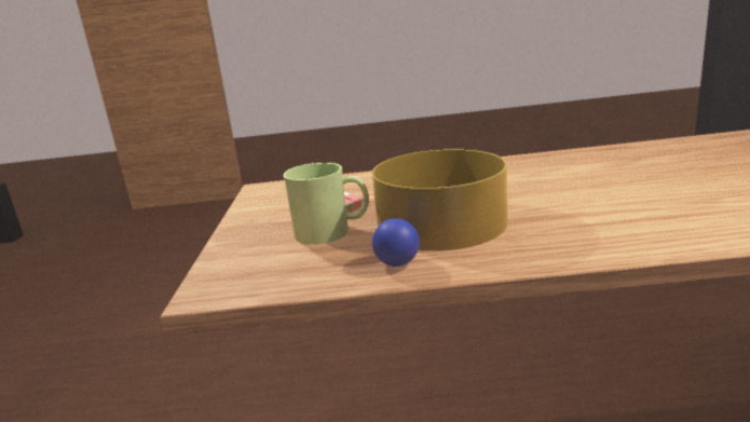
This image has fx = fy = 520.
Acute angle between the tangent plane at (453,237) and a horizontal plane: 90 degrees
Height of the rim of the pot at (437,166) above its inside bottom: 9.5 centimeters
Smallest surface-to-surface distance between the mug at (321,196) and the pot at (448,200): 0.9 centimeters
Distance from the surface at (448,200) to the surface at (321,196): 20.0 centimeters
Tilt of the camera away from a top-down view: 69 degrees
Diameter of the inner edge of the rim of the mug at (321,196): 9.0 centimeters
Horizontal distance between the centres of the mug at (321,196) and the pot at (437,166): 20.2 centimeters
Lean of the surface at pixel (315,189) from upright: 1 degree
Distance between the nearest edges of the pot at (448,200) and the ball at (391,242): 1.8 centimeters
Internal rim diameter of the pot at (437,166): 20.8 centimeters
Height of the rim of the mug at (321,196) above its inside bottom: 10.6 centimeters
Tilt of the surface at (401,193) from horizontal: 89 degrees
